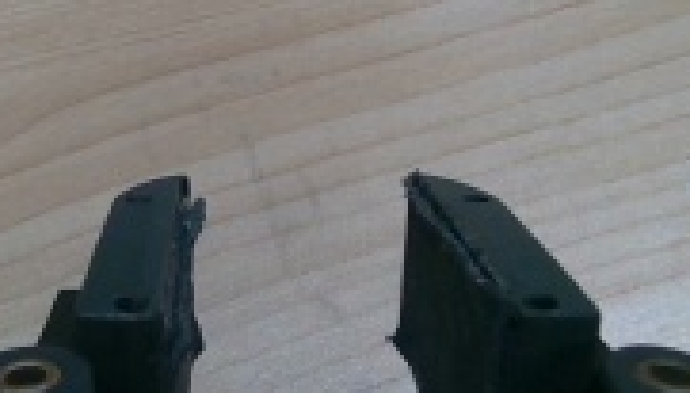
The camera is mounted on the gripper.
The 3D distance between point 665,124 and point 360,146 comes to 6 cm.
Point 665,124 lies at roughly 18 cm from the camera.
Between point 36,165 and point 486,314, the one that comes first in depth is point 486,314.
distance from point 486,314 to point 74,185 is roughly 10 cm
